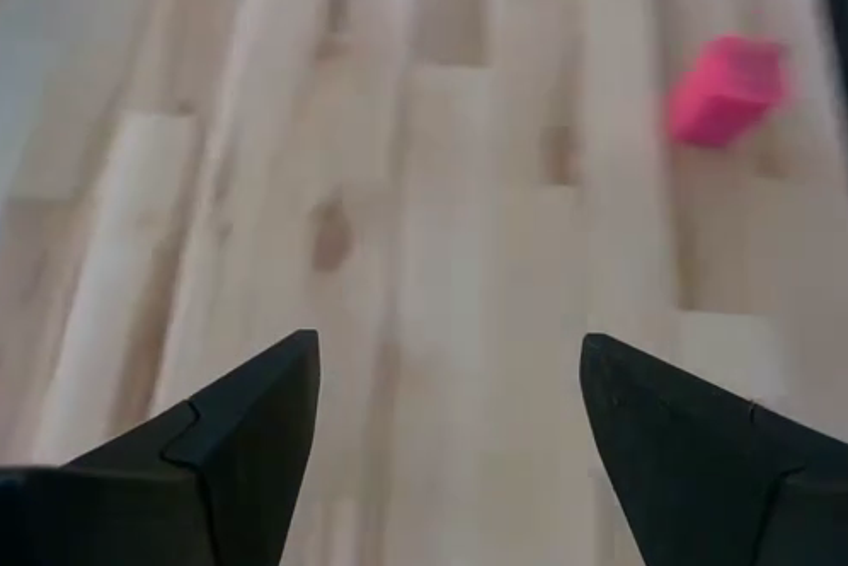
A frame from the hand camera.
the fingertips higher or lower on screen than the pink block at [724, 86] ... lower
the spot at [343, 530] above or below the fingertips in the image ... below
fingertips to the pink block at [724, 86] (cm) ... 21
